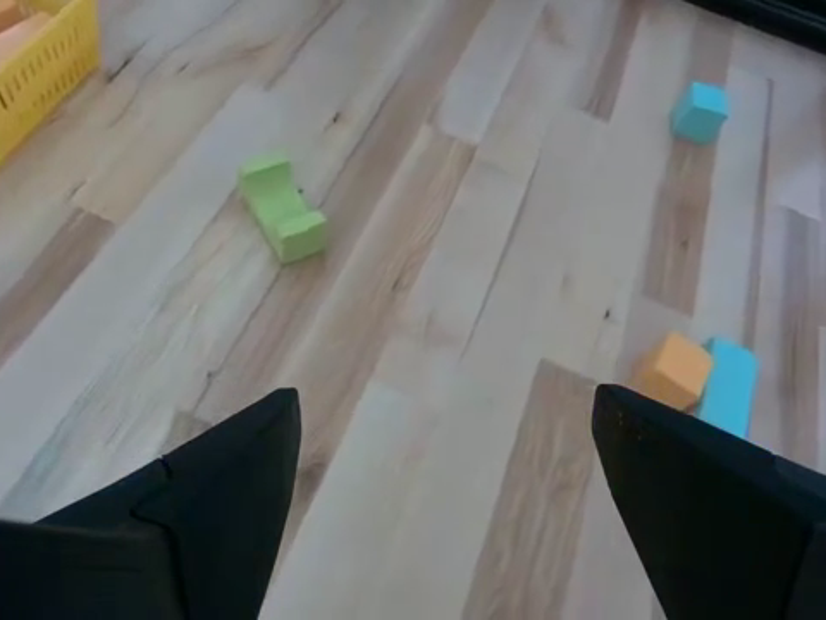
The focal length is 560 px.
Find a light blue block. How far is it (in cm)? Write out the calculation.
Pixel: (697, 117)
Edge pixels: (679, 105), (723, 120)
Size in the image = √((723 − 679)² + (120 − 105)²) = 46 px
True size ≈ 3.5 cm
Depth = focal length × true size / size in the image = 560 × 3.5 / 46 = 42.6 cm
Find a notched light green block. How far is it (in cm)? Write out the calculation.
Pixel: (293, 224)
Edge pixels: (256, 159), (309, 253)
Size in the image = √((309 − 256)² + (253 − 159)²) = 108 px
True size ≈ 6.6 cm
Depth = focal length × true size / size in the image = 560 × 6.6 / 108 = 34.2 cm
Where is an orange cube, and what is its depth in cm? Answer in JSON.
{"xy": [675, 367], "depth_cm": 31.2}
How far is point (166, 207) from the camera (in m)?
0.35
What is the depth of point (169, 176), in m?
0.36
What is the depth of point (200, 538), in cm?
6.5
